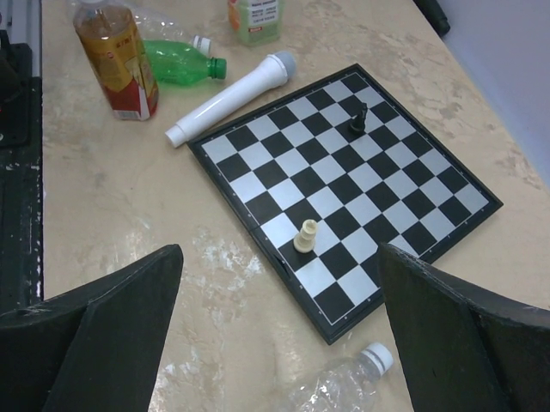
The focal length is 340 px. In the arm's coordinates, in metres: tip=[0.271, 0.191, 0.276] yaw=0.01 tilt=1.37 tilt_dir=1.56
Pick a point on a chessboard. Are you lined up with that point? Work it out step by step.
Chessboard: pixel (289, 165)
Going straight down, the gripper lands at: (258, 336)
Error right in the picture ≈ 0.034 m
Error up in the picture ≈ 0.217 m
Picture right, in the arm's axes = (cos(yaw), sin(yaw)) = (cos(0.01), sin(0.01)) = (1.000, 0.010)
Picture up, in the arm's axes = (-sin(yaw), cos(yaw)) = (-0.010, 1.000)
Move = error right * picture right + error up * picture up = 0.034 * (1.000, 0.010) + 0.217 * (-0.010, 1.000) = (0.032, 0.217) m
Target = tip + move = (0.271, 0.191) + (0.032, 0.217) = (0.303, 0.408) m
Distance to move = sqrt(0.032^2 + 0.217^2) = 0.219 m
Lined up (within 0.02 m)? 0.219 >= 0.02, so no
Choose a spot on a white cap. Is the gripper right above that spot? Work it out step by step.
White cap: pixel (376, 352)
Going straight down, the gripper lands at: (258, 336)
Error right in the picture ≈ 0.125 m
Error up in the picture ≈ -0.018 m
Picture right, in the arm's axes = (cos(yaw), sin(yaw)) = (cos(0.01), sin(0.01)) = (1.000, 0.010)
Picture up, in the arm's axes = (-sin(yaw), cos(yaw)) = (-0.010, 1.000)
Move = error right * picture right + error up * picture up = 0.125 * (1.000, 0.010) + (-0.018) * (-0.010, 1.000) = (0.125, -0.017) m
Target = tip + move = (0.271, 0.191) + (0.125, -0.017) = (0.396, 0.174) m
Distance to move = sqrt(0.125^2 + (-0.017)^2) = 0.126 m
Lined up (within 0.02 m)? 0.126 >= 0.02, so no
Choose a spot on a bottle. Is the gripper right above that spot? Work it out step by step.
Bottle: pixel (104, 23)
Going straight down, the gripper lands at: (258, 336)
Error right in the picture ≈ -0.186 m
Error up in the picture ≈ 0.305 m
Picture right, in the arm's axes = (cos(yaw), sin(yaw)) = (cos(0.01), sin(0.01)) = (1.000, 0.010)
Picture up, in the arm's axes = (-sin(yaw), cos(yaw)) = (-0.010, 1.000)
Move = error right * picture right + error up * picture up = -0.186 * (1.000, 0.010) + 0.305 * (-0.010, 1.000) = (-0.189, 0.303) m
Target = tip + move = (0.271, 0.191) + (-0.189, 0.303) = (0.082, 0.494) m
Distance to move = sqrt((-0.189)^2 + 0.303^2) = 0.357 m
Lined up (within 0.02 m)? 0.357 >= 0.02, so no
